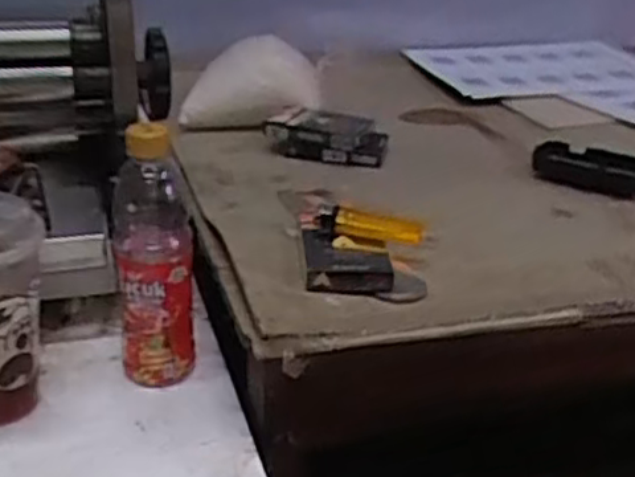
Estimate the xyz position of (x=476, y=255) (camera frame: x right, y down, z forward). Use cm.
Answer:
(12.6, 1.3, 68.1)

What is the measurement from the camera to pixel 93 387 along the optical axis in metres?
0.65

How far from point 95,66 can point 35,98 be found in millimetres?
62

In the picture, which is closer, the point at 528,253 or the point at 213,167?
the point at 528,253

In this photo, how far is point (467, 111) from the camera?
3.319ft

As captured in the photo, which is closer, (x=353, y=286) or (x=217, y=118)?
(x=353, y=286)

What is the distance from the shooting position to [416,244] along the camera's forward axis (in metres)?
0.66

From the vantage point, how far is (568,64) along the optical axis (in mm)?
1139

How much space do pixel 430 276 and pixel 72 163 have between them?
0.35 m

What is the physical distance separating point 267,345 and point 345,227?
0.453ft

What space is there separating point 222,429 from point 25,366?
5.65 inches

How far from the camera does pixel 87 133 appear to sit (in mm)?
770

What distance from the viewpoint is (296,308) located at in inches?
22.88

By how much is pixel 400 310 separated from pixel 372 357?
38 millimetres

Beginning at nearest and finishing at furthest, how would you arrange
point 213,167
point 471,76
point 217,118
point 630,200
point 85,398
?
point 85,398, point 630,200, point 213,167, point 217,118, point 471,76

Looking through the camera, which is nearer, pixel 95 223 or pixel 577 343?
pixel 577 343

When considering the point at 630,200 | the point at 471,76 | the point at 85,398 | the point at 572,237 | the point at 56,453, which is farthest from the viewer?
the point at 471,76

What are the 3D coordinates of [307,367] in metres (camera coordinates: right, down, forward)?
(-0.006, 0.083, 0.552)

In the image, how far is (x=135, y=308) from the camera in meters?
0.63

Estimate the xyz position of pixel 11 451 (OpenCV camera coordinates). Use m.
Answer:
(-0.208, 0.144, 0.581)

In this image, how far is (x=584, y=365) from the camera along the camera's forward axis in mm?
661

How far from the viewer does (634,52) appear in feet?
3.92

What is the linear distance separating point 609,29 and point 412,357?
786mm
